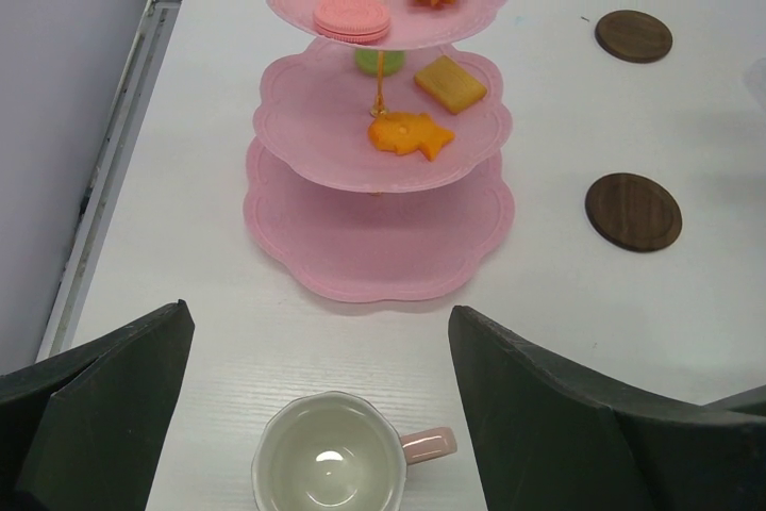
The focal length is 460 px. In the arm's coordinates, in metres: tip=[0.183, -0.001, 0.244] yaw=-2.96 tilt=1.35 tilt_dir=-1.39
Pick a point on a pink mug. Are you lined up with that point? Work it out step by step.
Pink mug: at (330, 458)
Going straight down, the gripper lands at: (334, 391)
Offset right in the image ≈ -0.003 m
Offset up in the image ≈ -0.034 m
Image right, in the arm's axes = (cos(yaw), sin(yaw)) = (cos(-2.96), sin(-2.96)) = (-0.984, -0.181)
Image up, in the arm's axes = (-sin(yaw), cos(yaw)) = (0.181, -0.984)
Move = offset right * image right + offset up * image up = -0.003 * (-0.984, -0.181) + (-0.034) * (0.181, -0.984) = (-0.003, 0.034) m
New position = tip + move = (0.183, -0.001) + (-0.003, 0.034) = (0.180, 0.033) m
Length of the move = sqrt((-0.003)^2 + 0.034^2) = 0.034 m
Lined up (within 0.02 m)? 0.034 >= 0.02, so no
